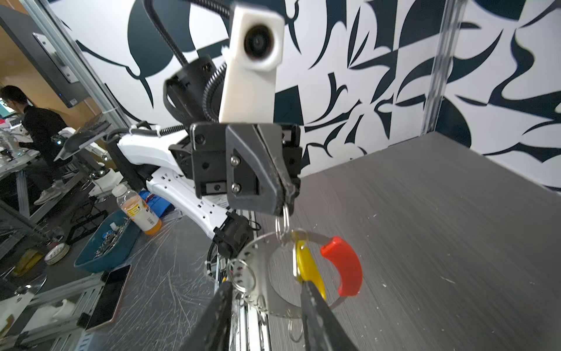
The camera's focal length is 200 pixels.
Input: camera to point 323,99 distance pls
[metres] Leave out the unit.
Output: 0.670
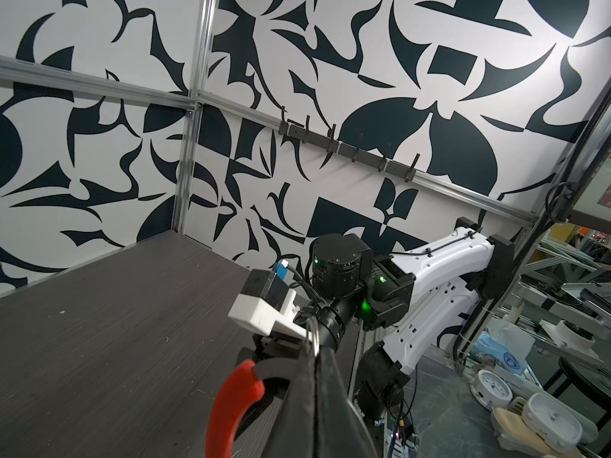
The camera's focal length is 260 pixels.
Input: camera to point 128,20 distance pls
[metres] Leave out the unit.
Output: 0.577
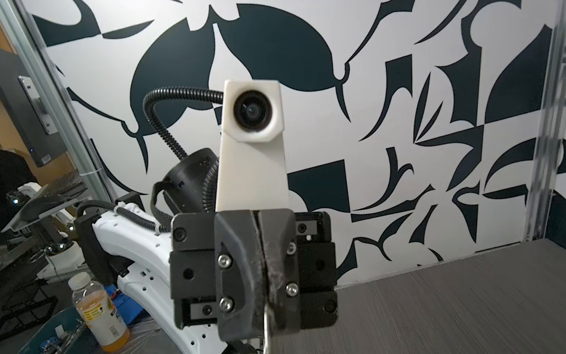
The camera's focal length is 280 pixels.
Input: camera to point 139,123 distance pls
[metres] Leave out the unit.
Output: 0.623
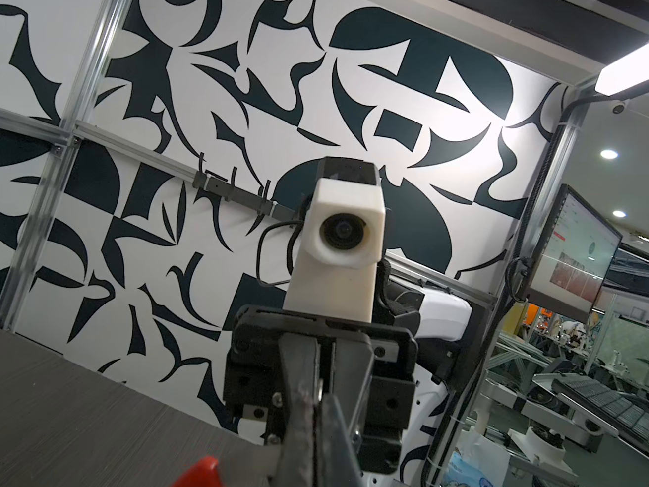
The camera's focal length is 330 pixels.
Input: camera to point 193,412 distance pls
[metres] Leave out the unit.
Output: 0.777
